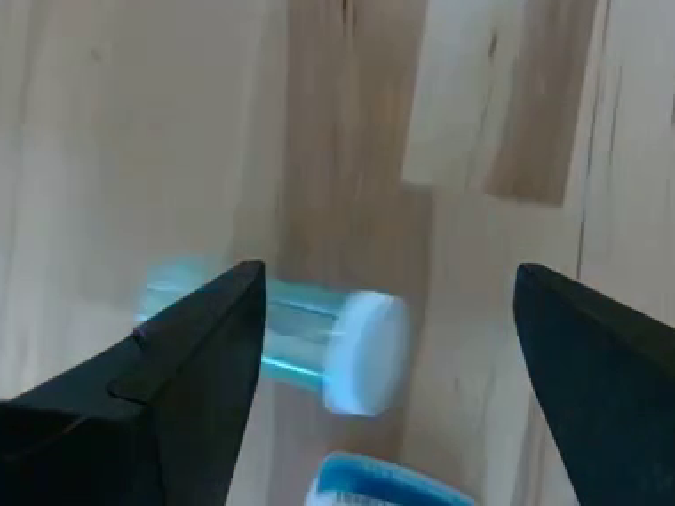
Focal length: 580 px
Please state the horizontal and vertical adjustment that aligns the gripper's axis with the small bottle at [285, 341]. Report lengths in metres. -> 0.026 left and 0.026 down
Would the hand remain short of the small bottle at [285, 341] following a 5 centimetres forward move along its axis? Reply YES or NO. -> NO
